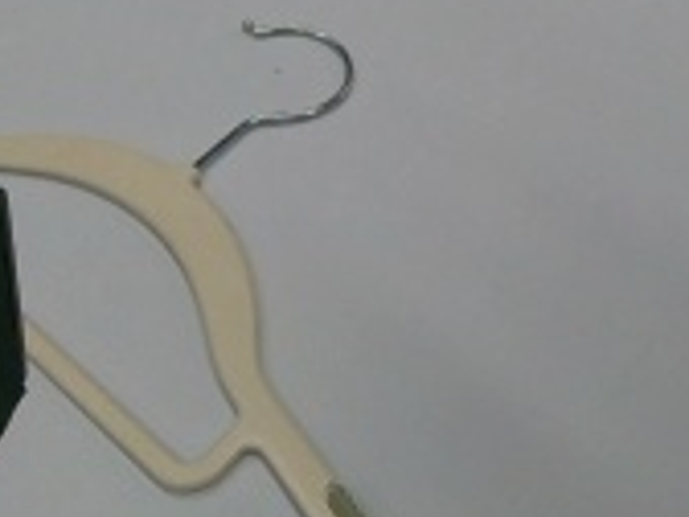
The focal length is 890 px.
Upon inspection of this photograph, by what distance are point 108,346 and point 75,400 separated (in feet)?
0.057

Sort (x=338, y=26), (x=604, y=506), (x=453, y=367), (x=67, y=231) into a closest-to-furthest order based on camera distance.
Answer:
1. (x=604, y=506)
2. (x=453, y=367)
3. (x=67, y=231)
4. (x=338, y=26)

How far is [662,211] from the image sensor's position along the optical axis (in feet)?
0.907

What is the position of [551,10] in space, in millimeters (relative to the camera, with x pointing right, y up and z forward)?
(78, 94, 331)

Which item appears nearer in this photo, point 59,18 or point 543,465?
point 543,465

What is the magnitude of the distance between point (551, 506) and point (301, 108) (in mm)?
150

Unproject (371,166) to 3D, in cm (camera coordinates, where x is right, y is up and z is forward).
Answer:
(0.8, 3.0, 28.6)

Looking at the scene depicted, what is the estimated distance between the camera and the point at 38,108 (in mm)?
300

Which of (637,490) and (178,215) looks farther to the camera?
(178,215)

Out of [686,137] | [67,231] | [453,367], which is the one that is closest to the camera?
[453,367]

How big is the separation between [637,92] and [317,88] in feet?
0.363

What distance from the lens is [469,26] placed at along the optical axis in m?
0.326

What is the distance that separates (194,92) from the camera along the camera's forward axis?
0.305m

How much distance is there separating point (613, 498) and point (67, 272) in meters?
0.161

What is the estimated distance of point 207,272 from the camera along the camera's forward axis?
0.261 m

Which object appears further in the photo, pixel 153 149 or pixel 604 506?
pixel 153 149

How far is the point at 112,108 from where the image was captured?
300mm

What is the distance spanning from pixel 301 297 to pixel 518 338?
0.062 metres

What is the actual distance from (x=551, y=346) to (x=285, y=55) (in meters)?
0.142

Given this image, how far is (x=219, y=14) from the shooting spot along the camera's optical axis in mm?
329

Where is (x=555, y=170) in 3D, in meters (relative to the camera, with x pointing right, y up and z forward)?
(0.067, 0.029, 0.286)

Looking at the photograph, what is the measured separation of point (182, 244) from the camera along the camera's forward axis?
266mm

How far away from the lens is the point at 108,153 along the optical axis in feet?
0.940
